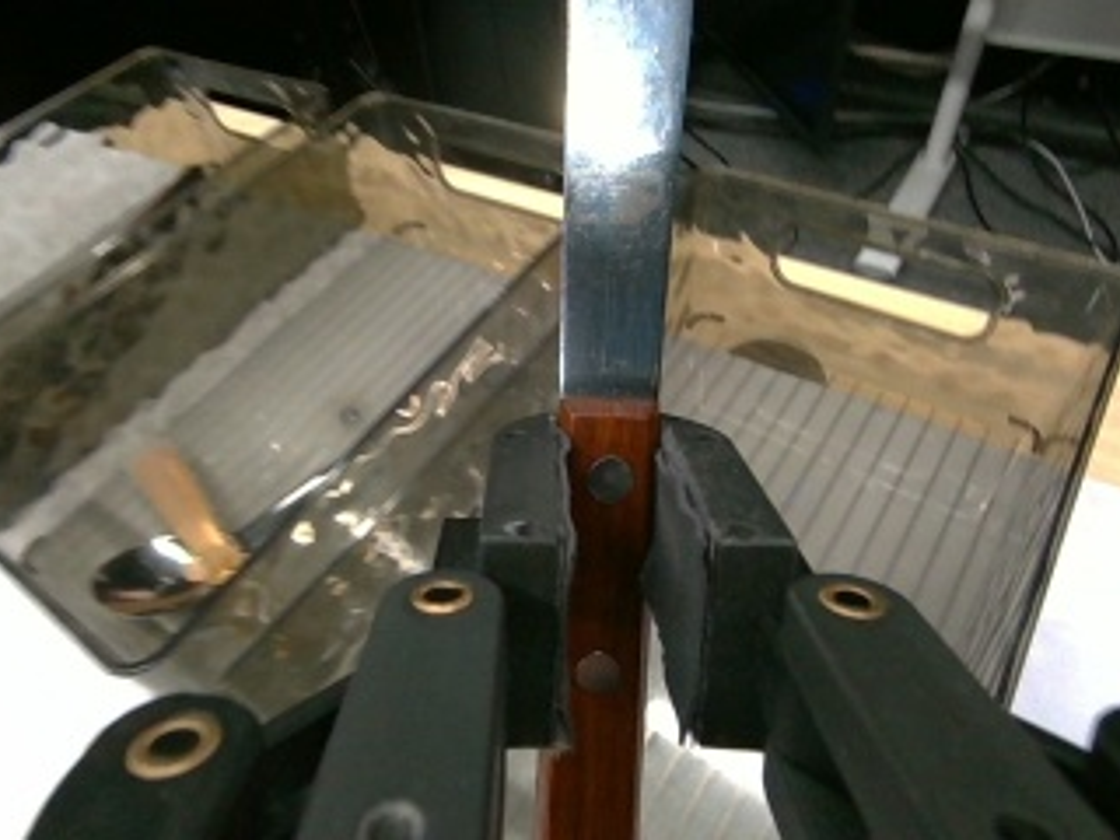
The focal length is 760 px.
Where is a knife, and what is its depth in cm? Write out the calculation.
Location: (624, 211)
Opposite edges: (557, 417), (658, 421)
Span in pixels = sqrt((658 - 557)^2 + (421 - 417)^2) = 101 px
Actual span: about 1.3 cm
Depth = focal length * actual span / span in pixels = 760 * 1.3 / 101 = 9.8 cm
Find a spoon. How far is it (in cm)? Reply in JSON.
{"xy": [162, 565], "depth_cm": 28.5}
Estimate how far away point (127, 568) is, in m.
0.280
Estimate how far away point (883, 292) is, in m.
0.286
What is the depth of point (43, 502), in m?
0.326
